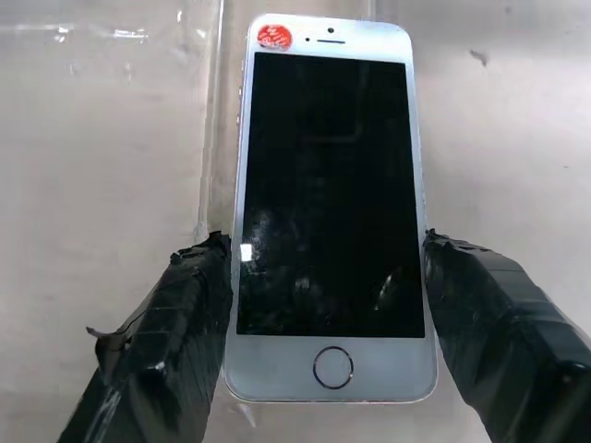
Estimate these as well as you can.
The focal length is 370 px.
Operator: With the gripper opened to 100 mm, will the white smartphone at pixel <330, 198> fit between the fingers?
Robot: yes
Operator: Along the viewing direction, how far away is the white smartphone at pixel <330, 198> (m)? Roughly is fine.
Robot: The white smartphone at pixel <330, 198> has a depth from the camera of 0.10 m.
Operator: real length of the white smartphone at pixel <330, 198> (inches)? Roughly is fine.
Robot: Judging from the image, the white smartphone at pixel <330, 198> is about 5 in long.
